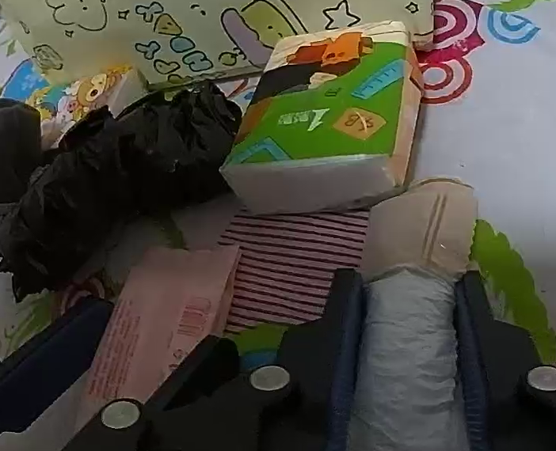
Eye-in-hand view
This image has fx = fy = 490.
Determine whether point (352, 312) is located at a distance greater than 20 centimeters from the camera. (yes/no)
No.
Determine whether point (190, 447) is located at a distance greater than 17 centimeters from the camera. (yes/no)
No.
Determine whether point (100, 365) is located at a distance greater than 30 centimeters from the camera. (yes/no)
No.
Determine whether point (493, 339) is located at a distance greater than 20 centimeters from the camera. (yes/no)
No.
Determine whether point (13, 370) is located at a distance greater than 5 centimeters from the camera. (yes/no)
Yes.
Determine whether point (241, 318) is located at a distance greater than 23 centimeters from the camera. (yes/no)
No.
